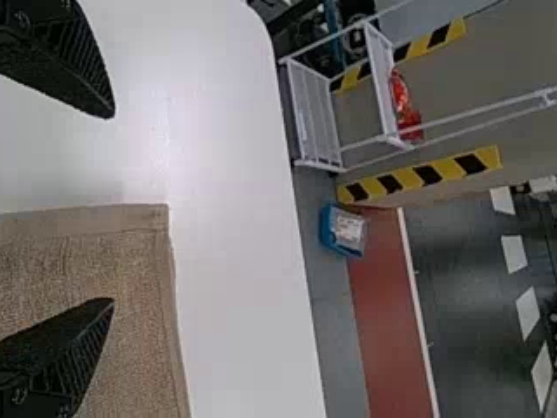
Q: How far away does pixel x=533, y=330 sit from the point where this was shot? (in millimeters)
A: about 6197 mm
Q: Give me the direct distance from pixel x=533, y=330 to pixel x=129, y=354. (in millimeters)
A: about 7518 mm
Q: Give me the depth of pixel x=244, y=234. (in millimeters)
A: about 334 mm
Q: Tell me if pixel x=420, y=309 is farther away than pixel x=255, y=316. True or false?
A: true
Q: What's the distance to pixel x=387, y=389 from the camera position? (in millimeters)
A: about 2249 mm
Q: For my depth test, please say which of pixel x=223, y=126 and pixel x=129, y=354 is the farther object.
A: pixel x=223, y=126
